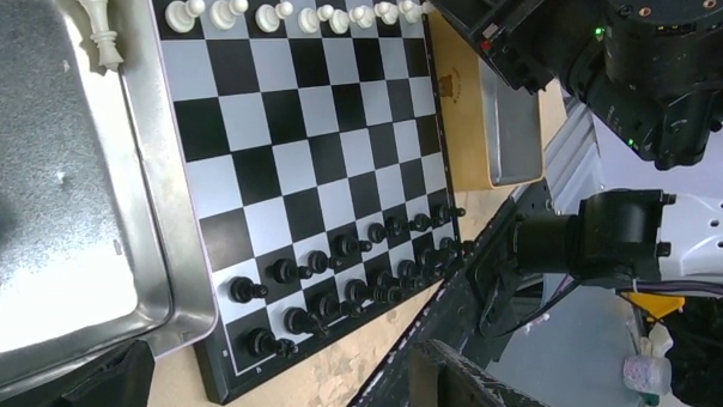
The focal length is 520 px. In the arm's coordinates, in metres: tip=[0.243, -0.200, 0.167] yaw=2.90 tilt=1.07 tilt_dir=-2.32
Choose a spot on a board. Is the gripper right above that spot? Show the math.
Board: pixel (308, 125)
Spot straight below the gripper: (93, 321)
Offset right in the picture ≈ 0.131 m
Offset up in the picture ≈ 0.126 m
Picture right, in the arm's axes = (cos(yaw), sin(yaw)) = (cos(2.90), sin(2.90)) = (-0.971, 0.239)
Picture up, in the arm's axes = (-sin(yaw), cos(yaw)) = (-0.239, -0.971)
Move = offset right · picture right + offset up · picture up = 0.131 · (-0.971, 0.239) + 0.126 · (-0.239, -0.971) = (-0.157, -0.091) m
New position = tip + move = (0.243, -0.200) + (-0.157, -0.091) = (0.086, -0.291) m
Length of the move = √((-0.157)² + (-0.091)²) = 0.181 m
Lined up (within 0.02 m)? 0.181 ≥ 0.02, so no
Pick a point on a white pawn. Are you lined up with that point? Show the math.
White pawn: pixel (226, 8)
Spot straight below the gripper: (93, 321)
Offset right in the picture ≈ 0.061 m
Offset up in the picture ≈ 0.177 m
Picture right, in the arm's axes = (cos(yaw), sin(yaw)) = (cos(2.90), sin(2.90)) = (-0.971, 0.239)
Picture up, in the arm's axes = (-sin(yaw), cos(yaw)) = (-0.239, -0.971)
Move = offset right · picture right + offset up · picture up = 0.061 · (-0.971, 0.239) + 0.177 · (-0.239, -0.971) = (-0.102, -0.157) m
New position = tip + move = (0.243, -0.200) + (-0.102, -0.157) = (0.141, -0.357) m
Length of the move = √((-0.102)² + (-0.157)²) = 0.187 m
Lined up (within 0.02 m)? 0.187 ≥ 0.02, so no
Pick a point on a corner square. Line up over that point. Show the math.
Corner square: pixel (199, 113)
Spot straight below the gripper: (93, 321)
Offset right in the picture ≈ 0.049 m
Offset up in the picture ≈ 0.115 m
Picture right, in the arm's axes = (cos(yaw), sin(yaw)) = (cos(2.90), sin(2.90)) = (-0.971, 0.239)
Picture up, in the arm's axes = (-sin(yaw), cos(yaw)) = (-0.239, -0.971)
Move = offset right · picture right + offset up · picture up = 0.049 · (-0.971, 0.239) + 0.115 · (-0.239, -0.971) = (-0.075, -0.100) m
New position = tip + move = (0.243, -0.200) + (-0.075, -0.100) = (0.168, -0.300) m
Length of the move = √((-0.075)² + (-0.100)²) = 0.125 m
Lined up before the move (within 0.02 m)? 0.125 ≥ 0.02, so no
